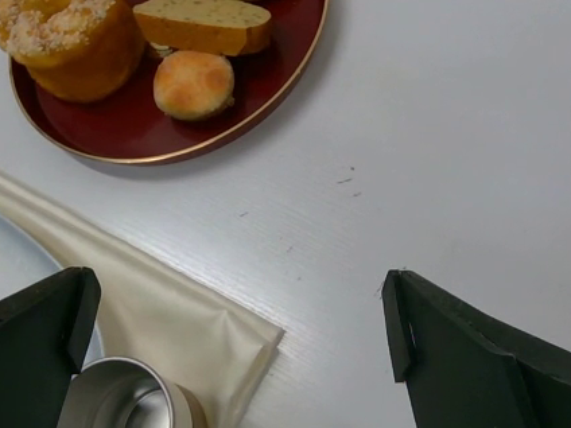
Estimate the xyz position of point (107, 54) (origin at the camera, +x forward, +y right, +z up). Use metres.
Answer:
(0.428, -0.148, 0.132)

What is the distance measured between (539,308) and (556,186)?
8.7 centimetres

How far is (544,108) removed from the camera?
1.287 feet

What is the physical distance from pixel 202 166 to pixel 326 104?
0.111 metres

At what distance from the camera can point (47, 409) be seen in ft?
0.401

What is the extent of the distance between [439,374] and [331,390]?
0.250 m

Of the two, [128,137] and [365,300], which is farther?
[128,137]

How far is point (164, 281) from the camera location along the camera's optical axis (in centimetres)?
38.6

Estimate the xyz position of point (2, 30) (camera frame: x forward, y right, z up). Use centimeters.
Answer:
(41.5, -23.0, 14.9)

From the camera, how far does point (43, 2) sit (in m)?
0.436

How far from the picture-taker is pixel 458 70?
416 mm

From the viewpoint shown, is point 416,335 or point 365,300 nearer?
point 416,335

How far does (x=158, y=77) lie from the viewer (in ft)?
1.381

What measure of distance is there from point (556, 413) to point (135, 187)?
398 millimetres

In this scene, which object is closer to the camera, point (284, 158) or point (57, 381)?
point (57, 381)

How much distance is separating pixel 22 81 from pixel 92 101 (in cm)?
7.1

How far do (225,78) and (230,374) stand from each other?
22.2 centimetres

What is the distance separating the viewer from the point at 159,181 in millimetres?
427

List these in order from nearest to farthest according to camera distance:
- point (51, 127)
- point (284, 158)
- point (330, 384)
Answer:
point (330, 384)
point (284, 158)
point (51, 127)

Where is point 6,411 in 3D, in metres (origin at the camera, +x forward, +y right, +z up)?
(0.103, -0.056, -0.040)

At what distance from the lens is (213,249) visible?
0.397 m

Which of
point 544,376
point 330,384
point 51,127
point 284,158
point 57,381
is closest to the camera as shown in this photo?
point 544,376

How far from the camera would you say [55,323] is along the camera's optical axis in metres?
0.126
